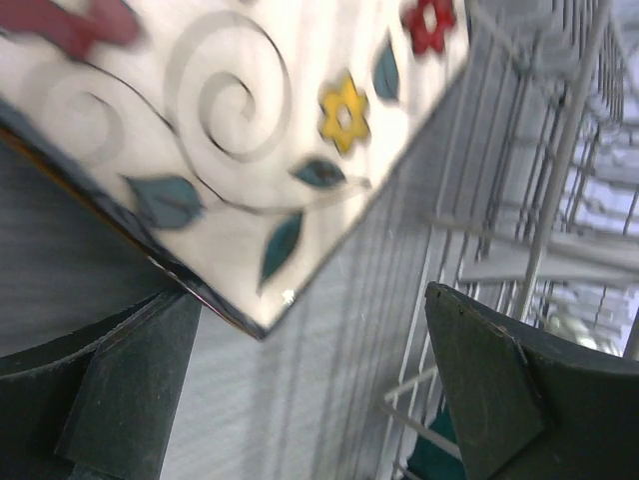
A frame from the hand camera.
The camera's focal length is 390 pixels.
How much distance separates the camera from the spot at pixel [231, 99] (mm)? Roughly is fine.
~131 millimetres

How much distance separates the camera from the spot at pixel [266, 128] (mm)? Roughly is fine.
~143 millimetres

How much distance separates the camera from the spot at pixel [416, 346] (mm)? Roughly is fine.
~328 millimetres

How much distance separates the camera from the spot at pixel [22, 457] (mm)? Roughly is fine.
~63 millimetres

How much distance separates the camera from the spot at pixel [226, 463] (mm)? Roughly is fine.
~192 millimetres

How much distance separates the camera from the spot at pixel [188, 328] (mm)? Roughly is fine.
~137 millimetres

